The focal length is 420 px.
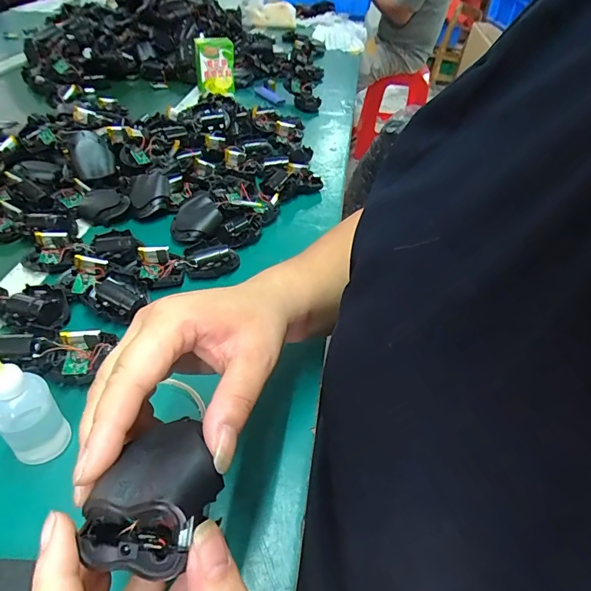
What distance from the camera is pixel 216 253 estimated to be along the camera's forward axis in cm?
46.6

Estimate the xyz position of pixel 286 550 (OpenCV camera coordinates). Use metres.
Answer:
(-0.006, 0.170, 0.278)

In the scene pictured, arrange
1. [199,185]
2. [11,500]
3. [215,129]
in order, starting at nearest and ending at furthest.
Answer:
[11,500]
[199,185]
[215,129]

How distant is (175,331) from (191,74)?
0.913m

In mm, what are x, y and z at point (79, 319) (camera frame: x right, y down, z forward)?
(-208, 23, 403)

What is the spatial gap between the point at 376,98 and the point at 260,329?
2.103 m

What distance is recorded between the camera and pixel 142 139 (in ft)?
1.982

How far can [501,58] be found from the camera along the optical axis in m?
0.212

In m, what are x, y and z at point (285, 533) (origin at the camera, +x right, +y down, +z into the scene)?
(-0.007, 0.163, 0.286)

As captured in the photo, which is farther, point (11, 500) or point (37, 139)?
point (37, 139)

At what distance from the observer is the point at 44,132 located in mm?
624

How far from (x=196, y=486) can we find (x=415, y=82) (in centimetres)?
213.1

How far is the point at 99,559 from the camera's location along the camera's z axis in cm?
15.5

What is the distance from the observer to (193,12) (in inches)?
38.64

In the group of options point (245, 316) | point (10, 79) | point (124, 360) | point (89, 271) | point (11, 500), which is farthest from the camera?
point (10, 79)

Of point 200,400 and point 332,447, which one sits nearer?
point 332,447

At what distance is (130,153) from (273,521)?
20.44 inches

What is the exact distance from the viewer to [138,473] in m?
0.174

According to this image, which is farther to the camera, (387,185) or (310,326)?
(310,326)

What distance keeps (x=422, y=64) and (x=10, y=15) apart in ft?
5.235

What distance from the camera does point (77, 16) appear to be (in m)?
0.931

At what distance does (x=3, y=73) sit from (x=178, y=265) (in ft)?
2.248

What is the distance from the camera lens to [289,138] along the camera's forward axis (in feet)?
2.317
